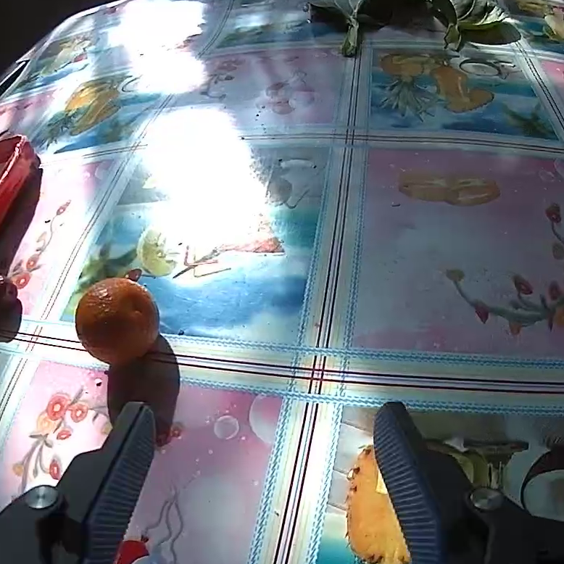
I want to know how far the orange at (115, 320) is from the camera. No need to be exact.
About 17 centimeters from the camera.

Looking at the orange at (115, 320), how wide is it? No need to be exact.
Approximately 3 centimeters.

